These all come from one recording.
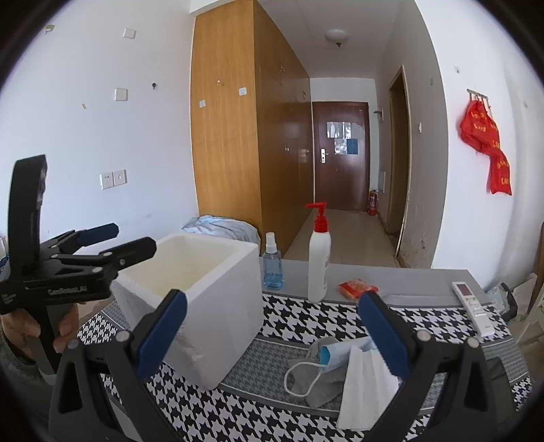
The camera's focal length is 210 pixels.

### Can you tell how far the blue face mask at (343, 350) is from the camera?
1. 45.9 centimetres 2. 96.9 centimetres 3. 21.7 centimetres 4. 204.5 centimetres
3. 21.7 centimetres

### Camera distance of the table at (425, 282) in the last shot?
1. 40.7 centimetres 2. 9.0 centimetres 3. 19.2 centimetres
1. 40.7 centimetres

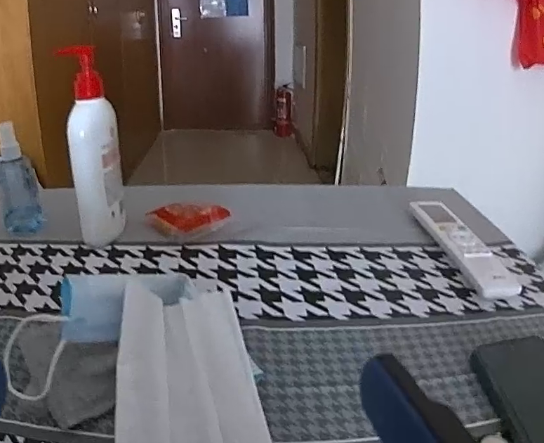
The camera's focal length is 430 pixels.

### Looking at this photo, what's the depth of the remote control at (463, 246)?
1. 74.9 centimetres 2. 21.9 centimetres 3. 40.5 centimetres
3. 40.5 centimetres

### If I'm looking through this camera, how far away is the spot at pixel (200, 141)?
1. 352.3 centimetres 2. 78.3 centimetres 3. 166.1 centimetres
1. 352.3 centimetres

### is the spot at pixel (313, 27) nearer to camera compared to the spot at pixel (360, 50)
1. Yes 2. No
2. No

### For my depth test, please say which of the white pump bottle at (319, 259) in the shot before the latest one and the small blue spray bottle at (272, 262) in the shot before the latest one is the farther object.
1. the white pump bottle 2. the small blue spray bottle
2. the small blue spray bottle

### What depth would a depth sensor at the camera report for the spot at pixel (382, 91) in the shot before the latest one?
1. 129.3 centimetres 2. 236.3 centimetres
2. 236.3 centimetres

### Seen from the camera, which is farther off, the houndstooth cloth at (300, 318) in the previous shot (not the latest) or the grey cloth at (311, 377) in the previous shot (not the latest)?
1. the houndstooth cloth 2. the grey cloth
1. the houndstooth cloth

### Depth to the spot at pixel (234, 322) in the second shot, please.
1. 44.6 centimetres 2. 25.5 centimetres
2. 25.5 centimetres

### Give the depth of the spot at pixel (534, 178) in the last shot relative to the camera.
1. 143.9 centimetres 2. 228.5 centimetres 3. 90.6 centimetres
1. 143.9 centimetres

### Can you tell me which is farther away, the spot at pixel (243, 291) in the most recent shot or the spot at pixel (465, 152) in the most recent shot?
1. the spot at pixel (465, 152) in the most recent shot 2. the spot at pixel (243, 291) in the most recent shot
1. the spot at pixel (465, 152) in the most recent shot

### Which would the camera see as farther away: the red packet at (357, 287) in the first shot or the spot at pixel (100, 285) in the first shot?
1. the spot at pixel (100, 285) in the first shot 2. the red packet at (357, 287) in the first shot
2. the red packet at (357, 287) in the first shot

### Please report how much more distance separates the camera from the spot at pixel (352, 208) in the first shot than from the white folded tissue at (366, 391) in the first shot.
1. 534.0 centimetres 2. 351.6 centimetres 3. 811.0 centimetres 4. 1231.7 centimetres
2. 351.6 centimetres

